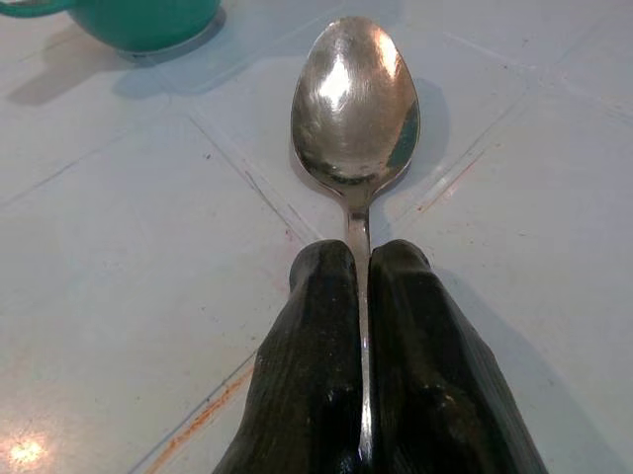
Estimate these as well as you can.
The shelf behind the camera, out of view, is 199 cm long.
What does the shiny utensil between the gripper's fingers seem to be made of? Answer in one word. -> Metal
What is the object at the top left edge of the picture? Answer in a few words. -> A green cup with a handle
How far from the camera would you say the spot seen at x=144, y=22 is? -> 16.9cm
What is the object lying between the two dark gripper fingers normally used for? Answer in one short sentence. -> It is normally used for eating or stirring food.
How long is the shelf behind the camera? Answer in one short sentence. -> The shelf behind the camera is 199 cm long.
